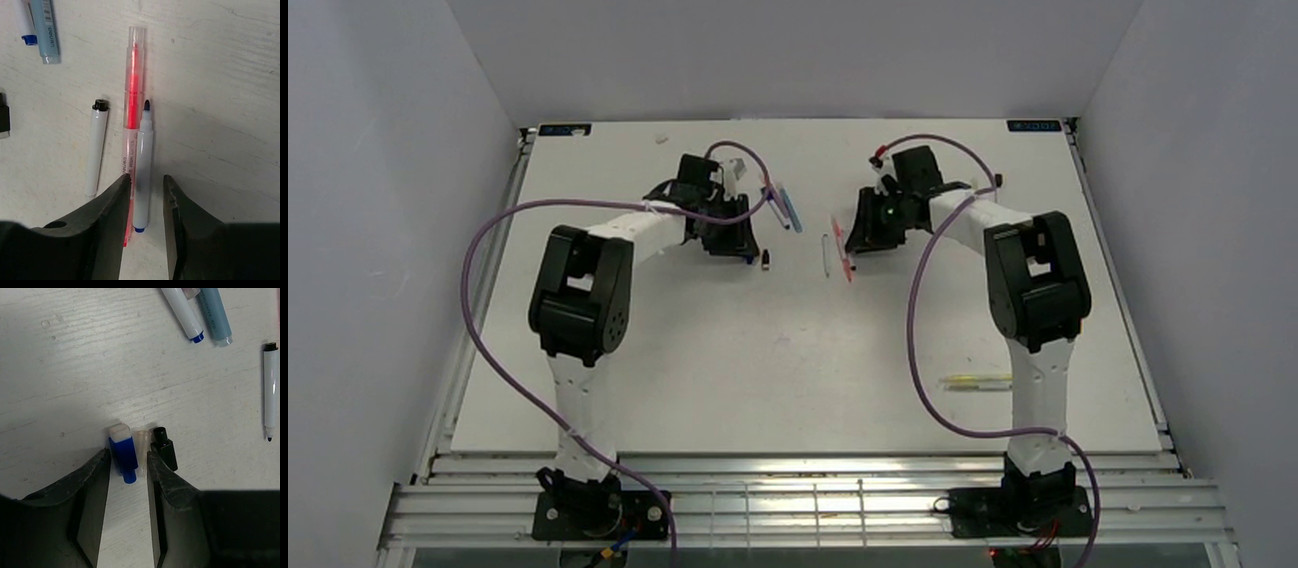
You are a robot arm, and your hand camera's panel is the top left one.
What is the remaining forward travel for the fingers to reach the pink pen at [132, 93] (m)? 0.030 metres
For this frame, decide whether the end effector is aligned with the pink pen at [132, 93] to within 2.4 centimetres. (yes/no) No
